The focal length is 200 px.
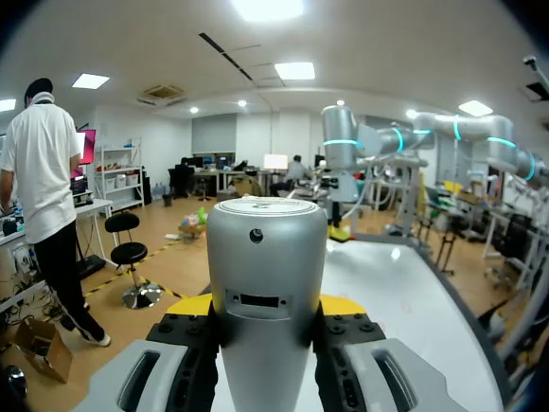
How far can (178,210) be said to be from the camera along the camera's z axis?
12.998 ft

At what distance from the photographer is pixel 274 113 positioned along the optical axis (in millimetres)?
4948

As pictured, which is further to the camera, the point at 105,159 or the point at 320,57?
the point at 105,159

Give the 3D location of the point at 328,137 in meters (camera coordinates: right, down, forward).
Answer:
(0.159, -0.198, 0.546)

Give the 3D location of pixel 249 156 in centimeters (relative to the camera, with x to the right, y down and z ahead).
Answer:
(-67.7, -134.1, 532.0)

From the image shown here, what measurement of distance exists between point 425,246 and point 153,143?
5986 millimetres

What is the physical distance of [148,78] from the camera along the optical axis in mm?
2412

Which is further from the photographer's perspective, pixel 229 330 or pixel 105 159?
pixel 105 159

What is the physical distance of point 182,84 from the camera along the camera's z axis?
3052mm

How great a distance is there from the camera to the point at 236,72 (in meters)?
2.85

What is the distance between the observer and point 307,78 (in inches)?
117.90

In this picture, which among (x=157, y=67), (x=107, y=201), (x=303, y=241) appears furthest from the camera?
(x=157, y=67)

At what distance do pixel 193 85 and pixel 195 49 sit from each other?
4.609ft

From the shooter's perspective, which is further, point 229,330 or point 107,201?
point 107,201

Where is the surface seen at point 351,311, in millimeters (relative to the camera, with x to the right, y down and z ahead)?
(36, 48, 78)

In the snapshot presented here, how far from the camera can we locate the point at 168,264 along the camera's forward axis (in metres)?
1.90

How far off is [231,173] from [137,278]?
3862 mm

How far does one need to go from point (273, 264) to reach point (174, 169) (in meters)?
5.84

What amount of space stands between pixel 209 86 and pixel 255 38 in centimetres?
189.1

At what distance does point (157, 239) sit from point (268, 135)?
3.81 m

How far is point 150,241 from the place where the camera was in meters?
2.41

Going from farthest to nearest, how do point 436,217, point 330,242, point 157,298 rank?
point 436,217
point 157,298
point 330,242

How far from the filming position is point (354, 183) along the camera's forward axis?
560mm
